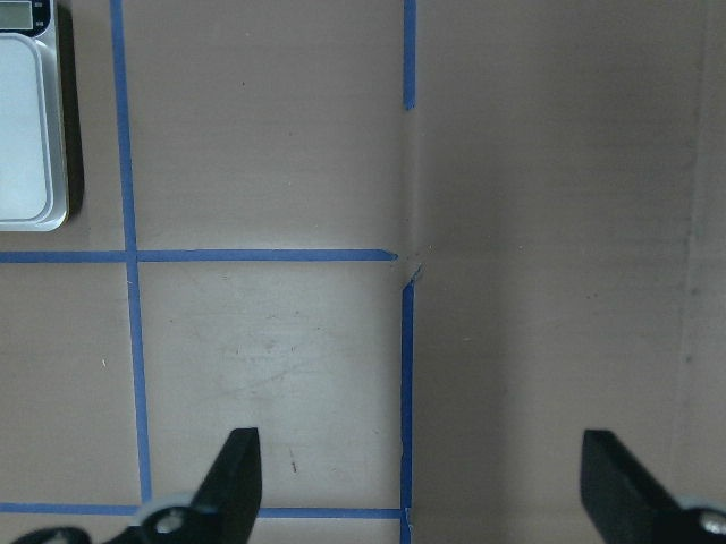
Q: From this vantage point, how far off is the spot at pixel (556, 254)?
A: 45.0 cm
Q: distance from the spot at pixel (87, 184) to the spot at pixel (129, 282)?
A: 8.9 cm
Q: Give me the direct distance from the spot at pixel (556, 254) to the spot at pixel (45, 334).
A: 44.9 cm
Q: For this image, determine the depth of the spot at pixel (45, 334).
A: 46.6 cm
